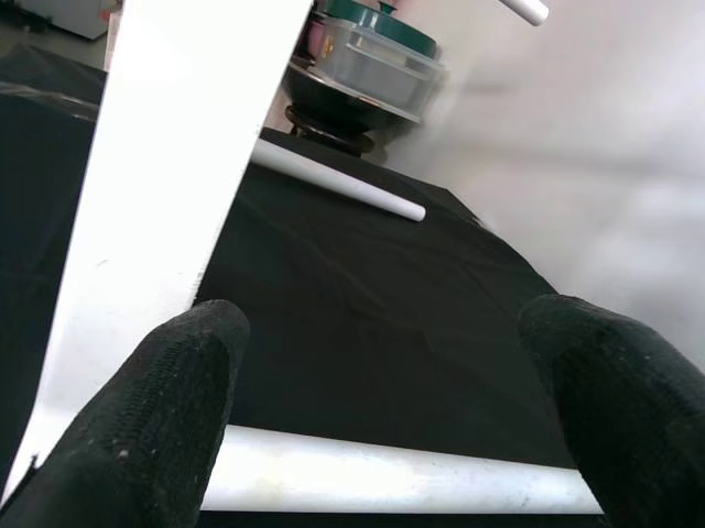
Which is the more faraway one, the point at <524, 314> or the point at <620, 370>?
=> point at <524, 314>
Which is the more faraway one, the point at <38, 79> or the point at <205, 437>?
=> point at <38, 79>
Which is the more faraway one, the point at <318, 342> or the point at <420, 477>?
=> point at <318, 342>
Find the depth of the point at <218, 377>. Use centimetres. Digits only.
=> 7.8
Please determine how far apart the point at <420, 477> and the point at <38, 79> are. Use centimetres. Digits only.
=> 60.1
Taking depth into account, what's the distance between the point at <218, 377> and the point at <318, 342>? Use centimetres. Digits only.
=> 29.0
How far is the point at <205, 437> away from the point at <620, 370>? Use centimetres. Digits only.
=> 6.6
